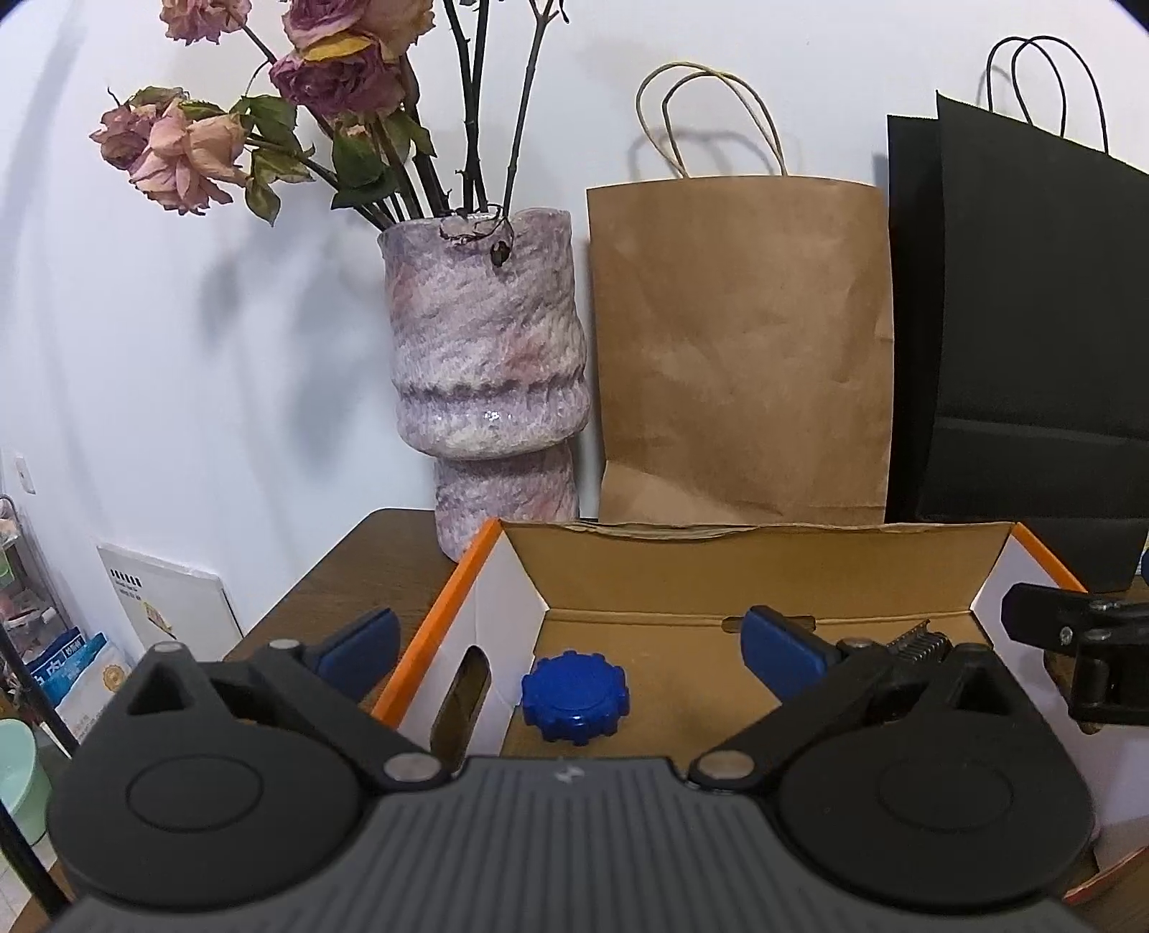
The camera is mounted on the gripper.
Looking at the picture, what's the actual width of the blue ridged round lid?
Answer: 5.3 cm
Tell me the distance from the viewpoint to the blue ridged round lid.
Answer: 24.0 cm
